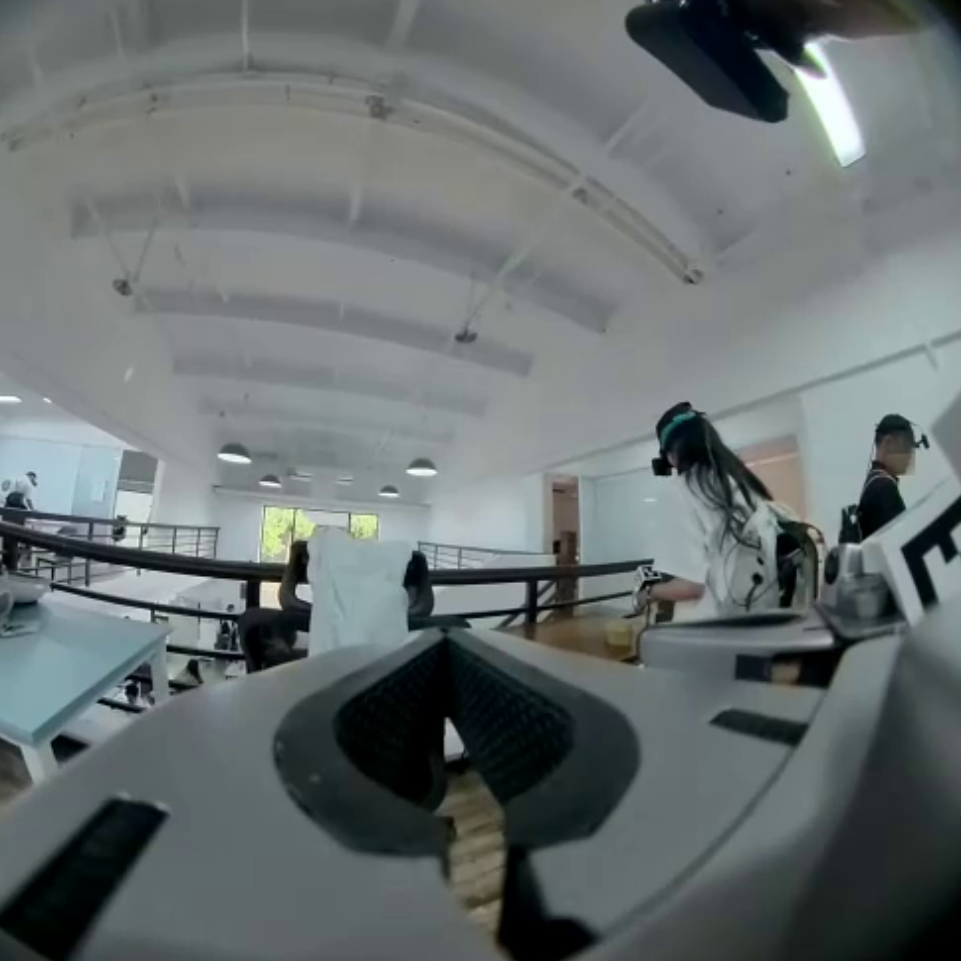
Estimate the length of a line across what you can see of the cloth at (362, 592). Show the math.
Physical span ≈ 15.5 cm
Edge pixels: (312, 592), (405, 592)
Span in the image = 405 - 312 = 93 px
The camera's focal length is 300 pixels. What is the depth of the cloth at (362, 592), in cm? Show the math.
Distance from the camera = focal length * physical span / span in the image = 300 * 15.5 / 93 = 50.0 cm
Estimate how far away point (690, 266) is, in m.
1.840
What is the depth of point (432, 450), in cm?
665.3
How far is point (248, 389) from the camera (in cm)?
449.4
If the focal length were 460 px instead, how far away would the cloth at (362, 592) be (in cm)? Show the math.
Distance from the camera = focal length * physical span / span in the image = 460 * 15.5 / 93 = 76.7 cm
